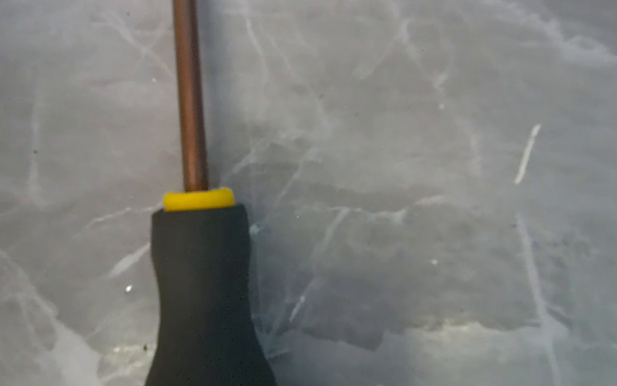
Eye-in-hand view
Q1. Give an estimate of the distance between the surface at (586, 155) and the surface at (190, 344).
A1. That's roughly 8.5 cm.

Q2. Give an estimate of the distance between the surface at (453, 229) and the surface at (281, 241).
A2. That's roughly 3.6 cm.

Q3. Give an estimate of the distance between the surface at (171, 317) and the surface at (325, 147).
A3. That's roughly 4.4 cm.

